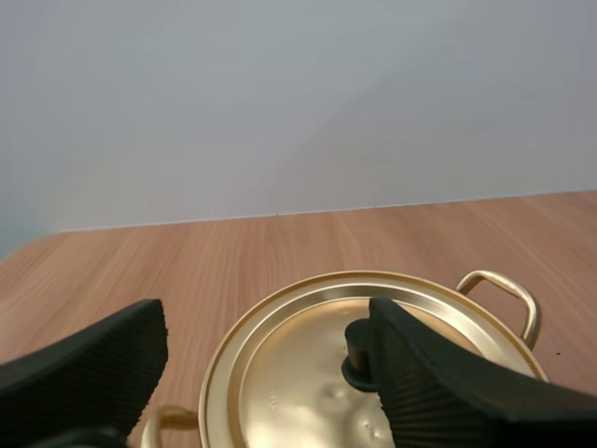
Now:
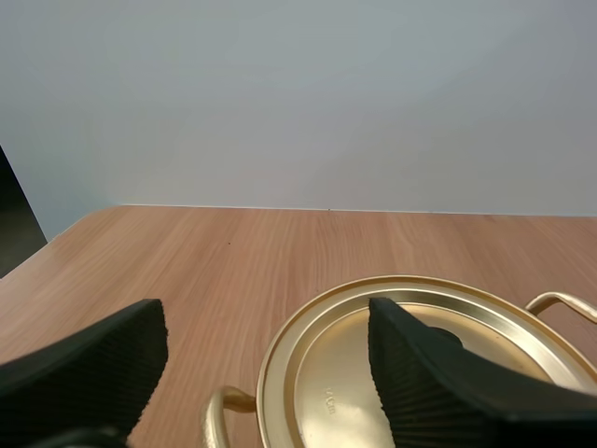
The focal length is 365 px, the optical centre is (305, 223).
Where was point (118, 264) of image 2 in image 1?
[58, 294]
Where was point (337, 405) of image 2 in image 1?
[281, 407]
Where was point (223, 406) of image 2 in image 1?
[160, 428]
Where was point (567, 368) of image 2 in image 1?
[492, 339]
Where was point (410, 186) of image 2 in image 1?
[353, 183]
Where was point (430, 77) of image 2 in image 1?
[358, 76]
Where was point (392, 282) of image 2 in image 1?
[331, 279]
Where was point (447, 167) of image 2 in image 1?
[385, 162]
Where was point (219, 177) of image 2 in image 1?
[161, 193]
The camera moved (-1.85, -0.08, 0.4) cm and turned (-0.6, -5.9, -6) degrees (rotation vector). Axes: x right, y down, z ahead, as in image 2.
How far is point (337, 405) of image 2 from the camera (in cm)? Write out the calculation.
In image 1: (281, 407)
Lens distortion: small
With the camera's turn undone = (281, 407) rotated by (0.6, 5.9, 6) degrees = (300, 400)
Disparity in x = 300 - 337 = -37 px
Pixels from centre = 300 - 305 = -5 px
Depth = (focal length * move right - pixels from centre * move ahead) / disparity = (365 * (-1.85) - (-5) * 0.4) / (-37) = (-675.25 - (-2)) / (-37) = -673.25 / (-37) = 18.2 cm
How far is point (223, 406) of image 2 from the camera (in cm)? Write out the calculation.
In image 1: (160, 428)
Lens distortion: small
With the camera's turn undone = (160, 428) rotated by (0.6, 5.9, 6) degrees = (183, 402)
Disparity in x = 183 - 223 = -40 px
Pixels from centre = 183 - 305 = -122 px
Depth = (focal length * move right - pixels from centre * move ahead) / disparity = (365 * (-1.85) - (-122) * 0.4) / (-40) = (-675.25 - (-48.8)) / (-40) = -626.45 / (-40) = 15.7 cm
